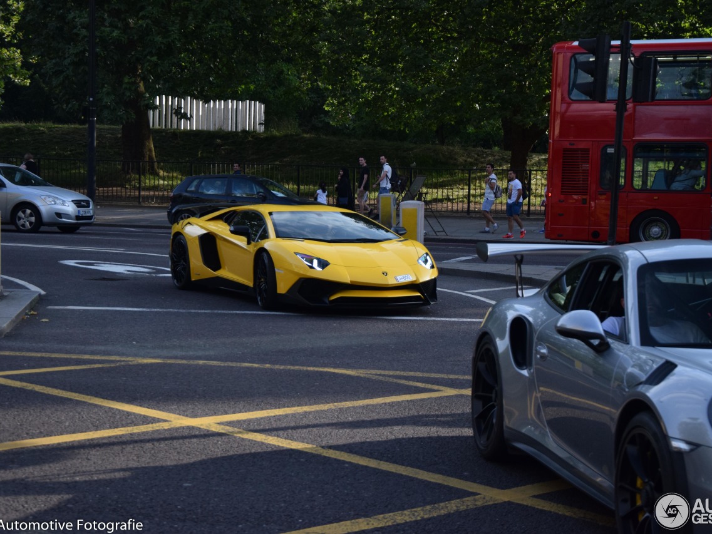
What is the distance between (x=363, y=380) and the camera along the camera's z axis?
27.4 feet

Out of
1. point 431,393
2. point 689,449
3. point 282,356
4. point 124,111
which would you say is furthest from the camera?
point 124,111

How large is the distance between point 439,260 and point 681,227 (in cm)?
594

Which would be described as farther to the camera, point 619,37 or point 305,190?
point 305,190

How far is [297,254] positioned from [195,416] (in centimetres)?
546

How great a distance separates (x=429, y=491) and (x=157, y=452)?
1587 millimetres

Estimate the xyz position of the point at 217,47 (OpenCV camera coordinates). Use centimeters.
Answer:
(-482, -765, 3771)

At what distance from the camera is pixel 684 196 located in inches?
903

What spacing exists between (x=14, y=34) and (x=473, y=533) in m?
45.8

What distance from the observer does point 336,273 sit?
12100mm

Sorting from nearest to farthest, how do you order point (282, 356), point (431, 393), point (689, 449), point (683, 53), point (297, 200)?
point (689, 449) → point (431, 393) → point (282, 356) → point (683, 53) → point (297, 200)

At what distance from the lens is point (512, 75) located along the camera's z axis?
34111 millimetres

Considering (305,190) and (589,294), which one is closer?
(589,294)

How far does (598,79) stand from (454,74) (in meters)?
22.8

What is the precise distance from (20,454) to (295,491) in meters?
1.64

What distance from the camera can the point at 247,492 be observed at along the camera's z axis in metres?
5.21

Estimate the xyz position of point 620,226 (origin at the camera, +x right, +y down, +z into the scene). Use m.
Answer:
(5.69, -0.86, 23.40)

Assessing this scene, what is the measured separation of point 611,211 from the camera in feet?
48.8

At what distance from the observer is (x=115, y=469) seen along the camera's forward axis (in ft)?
18.4

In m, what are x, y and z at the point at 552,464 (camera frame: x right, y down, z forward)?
(0.93, 0.93, 5.15)

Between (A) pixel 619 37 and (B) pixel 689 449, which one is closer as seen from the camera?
(B) pixel 689 449

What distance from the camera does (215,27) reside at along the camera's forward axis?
117 feet

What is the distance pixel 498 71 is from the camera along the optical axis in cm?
3436
